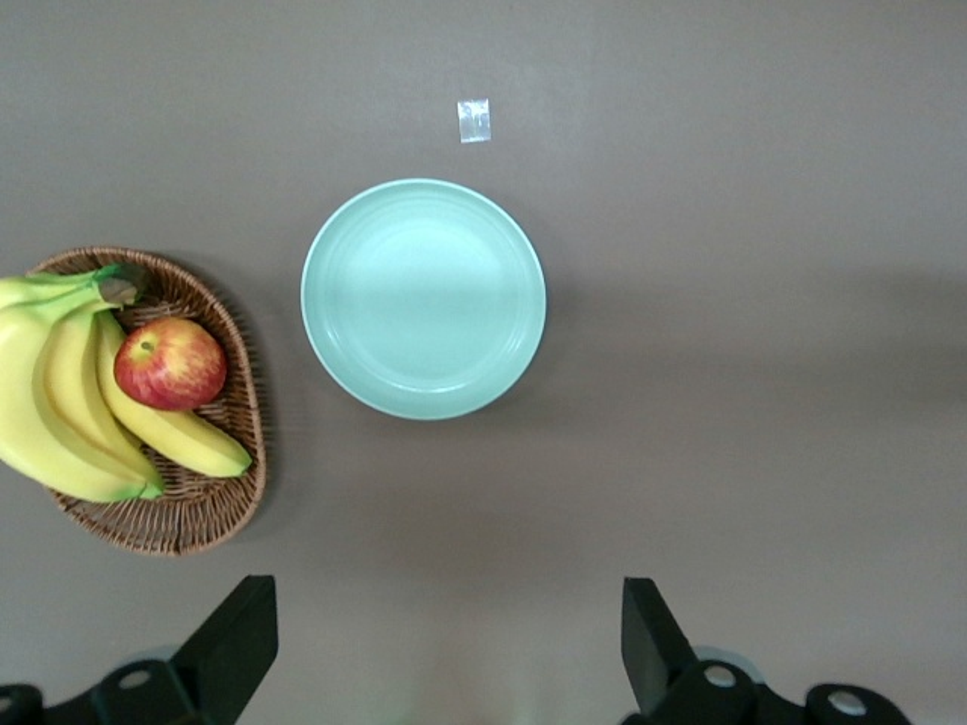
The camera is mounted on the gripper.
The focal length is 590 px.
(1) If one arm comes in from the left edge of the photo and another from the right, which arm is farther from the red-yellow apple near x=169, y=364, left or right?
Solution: right
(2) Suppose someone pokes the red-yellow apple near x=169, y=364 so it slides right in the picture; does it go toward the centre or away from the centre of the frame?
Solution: toward the centre
